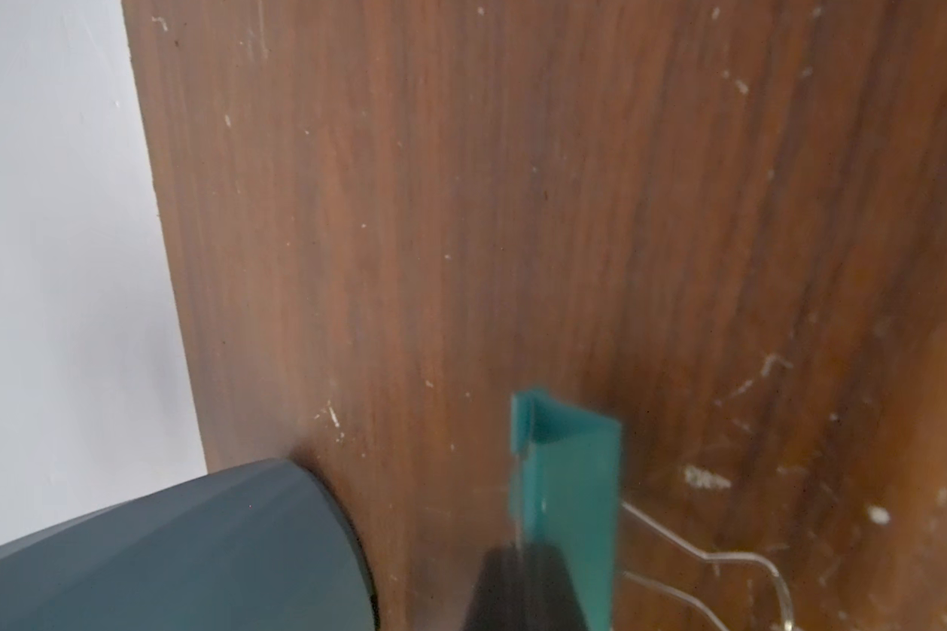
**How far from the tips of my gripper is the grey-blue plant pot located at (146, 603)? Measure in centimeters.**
14.5

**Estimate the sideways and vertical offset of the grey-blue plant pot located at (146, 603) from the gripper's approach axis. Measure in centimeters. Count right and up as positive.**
(-11.8, -7.2)

